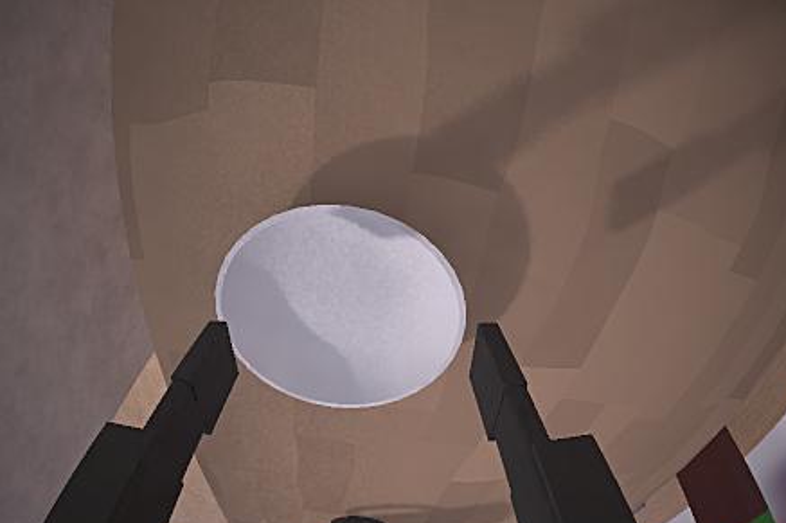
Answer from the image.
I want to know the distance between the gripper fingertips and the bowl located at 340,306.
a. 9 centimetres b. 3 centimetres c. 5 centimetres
c
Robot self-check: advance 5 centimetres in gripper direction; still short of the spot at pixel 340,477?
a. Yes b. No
a
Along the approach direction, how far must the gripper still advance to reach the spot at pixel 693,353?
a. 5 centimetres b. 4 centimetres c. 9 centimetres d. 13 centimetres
a
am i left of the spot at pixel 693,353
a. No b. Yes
b
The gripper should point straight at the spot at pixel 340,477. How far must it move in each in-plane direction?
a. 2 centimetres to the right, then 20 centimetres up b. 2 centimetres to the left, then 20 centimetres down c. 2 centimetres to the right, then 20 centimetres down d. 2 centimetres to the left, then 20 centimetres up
b
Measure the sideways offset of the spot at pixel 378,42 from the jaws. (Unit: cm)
1 centimetre to the right
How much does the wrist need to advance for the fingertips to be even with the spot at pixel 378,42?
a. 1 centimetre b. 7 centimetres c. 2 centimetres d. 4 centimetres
d
